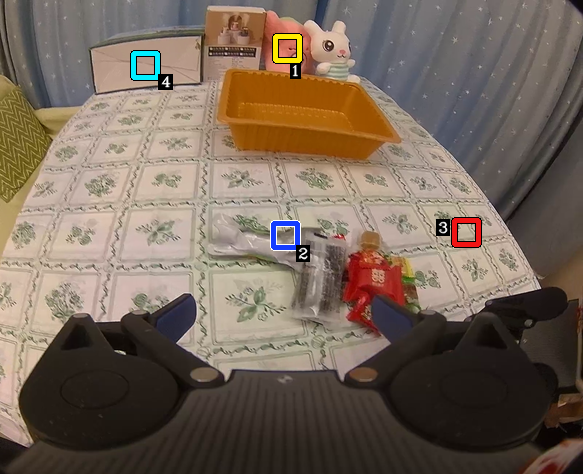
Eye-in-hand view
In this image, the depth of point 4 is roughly 46.7 cm.
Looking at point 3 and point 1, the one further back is point 1.
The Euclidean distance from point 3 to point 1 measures 54.9 cm.
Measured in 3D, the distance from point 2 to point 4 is 52.7 cm.
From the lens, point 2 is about 26.2 cm away.
